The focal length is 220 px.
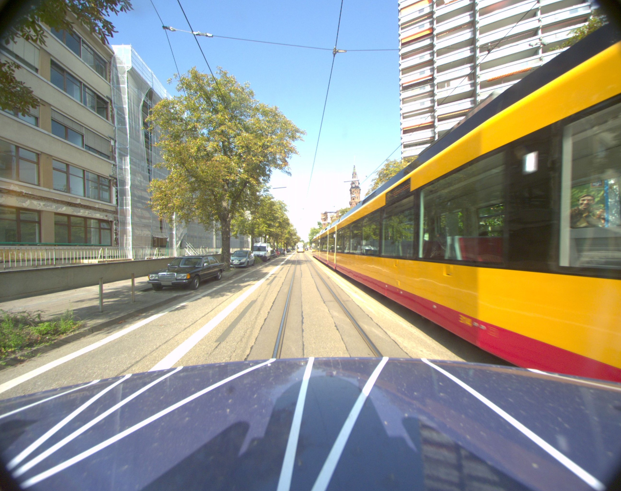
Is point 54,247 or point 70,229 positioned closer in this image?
point 54,247

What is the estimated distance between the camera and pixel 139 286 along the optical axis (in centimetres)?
1051

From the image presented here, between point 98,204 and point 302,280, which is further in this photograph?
point 98,204

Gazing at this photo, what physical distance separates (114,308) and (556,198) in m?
11.0

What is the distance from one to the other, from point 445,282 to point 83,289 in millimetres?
13274

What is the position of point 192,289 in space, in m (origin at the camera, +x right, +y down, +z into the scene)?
(-4.86, 1.83, 9.01)

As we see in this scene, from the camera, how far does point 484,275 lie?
11.6 ft

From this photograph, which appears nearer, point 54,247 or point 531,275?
point 531,275

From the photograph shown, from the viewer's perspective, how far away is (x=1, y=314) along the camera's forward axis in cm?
609

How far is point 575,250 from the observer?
6.07ft

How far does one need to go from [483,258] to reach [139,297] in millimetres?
10421

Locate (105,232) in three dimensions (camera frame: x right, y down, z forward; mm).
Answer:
(-20463, -1297, 22014)

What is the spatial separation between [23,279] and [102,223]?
18.2 m

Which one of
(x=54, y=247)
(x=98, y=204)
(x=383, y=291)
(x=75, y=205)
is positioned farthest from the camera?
(x=98, y=204)

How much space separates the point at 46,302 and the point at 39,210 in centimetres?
1389

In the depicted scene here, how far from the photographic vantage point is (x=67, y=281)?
876 cm

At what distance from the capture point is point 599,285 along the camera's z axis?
1.84 metres

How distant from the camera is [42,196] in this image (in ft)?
51.8

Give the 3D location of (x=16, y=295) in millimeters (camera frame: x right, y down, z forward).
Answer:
(-9628, 1634, 7211)

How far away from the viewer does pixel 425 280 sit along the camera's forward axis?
3528mm

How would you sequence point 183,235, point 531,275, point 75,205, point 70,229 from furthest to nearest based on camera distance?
point 183,235
point 70,229
point 75,205
point 531,275

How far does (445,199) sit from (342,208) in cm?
4640

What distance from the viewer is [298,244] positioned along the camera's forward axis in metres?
74.6
